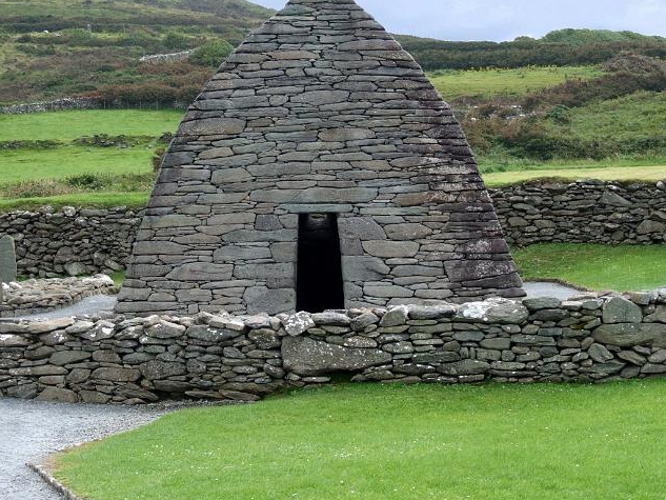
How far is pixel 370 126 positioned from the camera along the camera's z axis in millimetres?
16158

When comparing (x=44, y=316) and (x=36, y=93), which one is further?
(x=36, y=93)

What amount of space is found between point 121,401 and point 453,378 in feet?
14.0

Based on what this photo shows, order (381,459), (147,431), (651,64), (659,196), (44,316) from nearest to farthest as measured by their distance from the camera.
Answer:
(381,459), (147,431), (44,316), (659,196), (651,64)

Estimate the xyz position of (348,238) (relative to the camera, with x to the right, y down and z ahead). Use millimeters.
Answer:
(242, -178, 15731)

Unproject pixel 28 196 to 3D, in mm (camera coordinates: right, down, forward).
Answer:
(-10616, -1873, 35594)

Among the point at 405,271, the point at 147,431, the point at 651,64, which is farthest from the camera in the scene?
the point at 651,64

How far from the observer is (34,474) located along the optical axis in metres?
9.65

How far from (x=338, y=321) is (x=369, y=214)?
3.66 m

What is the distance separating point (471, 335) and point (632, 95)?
44.9 m

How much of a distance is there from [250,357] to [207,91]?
553 cm

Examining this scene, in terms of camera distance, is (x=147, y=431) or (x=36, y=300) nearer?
(x=147, y=431)

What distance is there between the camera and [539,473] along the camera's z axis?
765 centimetres

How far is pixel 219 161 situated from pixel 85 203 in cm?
1666

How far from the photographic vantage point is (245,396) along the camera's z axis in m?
12.8

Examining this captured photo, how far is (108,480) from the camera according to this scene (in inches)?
347

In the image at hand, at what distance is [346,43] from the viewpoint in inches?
651

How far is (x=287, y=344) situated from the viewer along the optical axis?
12.6 meters

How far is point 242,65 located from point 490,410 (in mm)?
7965

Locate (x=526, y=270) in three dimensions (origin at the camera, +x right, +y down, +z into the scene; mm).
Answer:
(4898, 505, 26028)

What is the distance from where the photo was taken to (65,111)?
6170cm

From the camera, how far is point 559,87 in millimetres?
57057

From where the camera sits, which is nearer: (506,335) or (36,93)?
(506,335)
